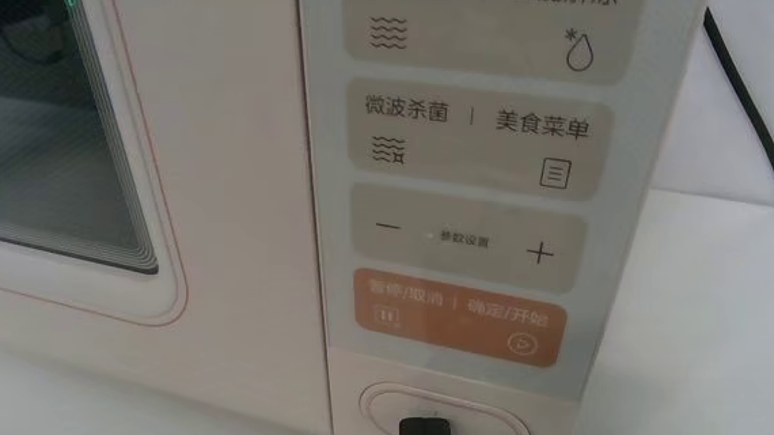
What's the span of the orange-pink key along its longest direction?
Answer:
5.9 cm
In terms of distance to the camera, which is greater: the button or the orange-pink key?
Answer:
the button
